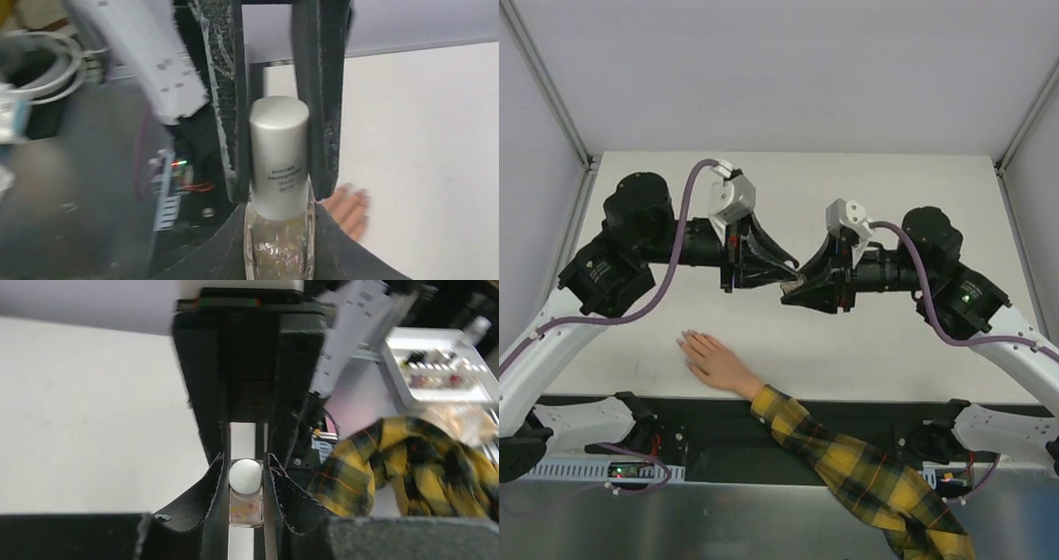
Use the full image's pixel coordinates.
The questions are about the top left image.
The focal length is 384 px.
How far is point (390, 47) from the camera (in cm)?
79.4
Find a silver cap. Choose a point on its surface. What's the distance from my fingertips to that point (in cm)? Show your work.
Where the fingertips would meet: pixel (281, 214), depth ~ 14.9 cm
Silver cap: pixel (279, 156), depth ~ 9.0 cm
Ahead = object depth - fingertip depth = 9.0 - 14.9 = -5.9 cm
Right of the fingertips ~ 0.0 cm
Down from the fingertips ~ -2.0 cm
Distance = sqrt(ahead**2 + right**2 + down**2) = sqrt((-5.9)**2 + 0.0**2 + (-2.0)**2) = 6.2 cm
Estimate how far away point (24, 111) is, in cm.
66.5
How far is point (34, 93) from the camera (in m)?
0.68
